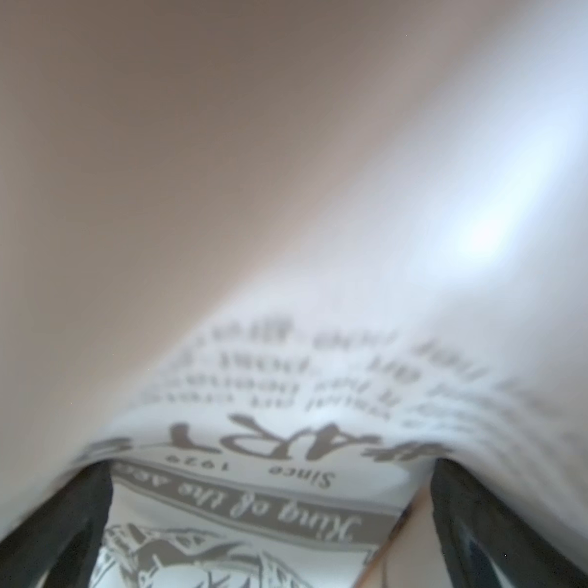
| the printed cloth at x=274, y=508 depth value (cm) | 10 |
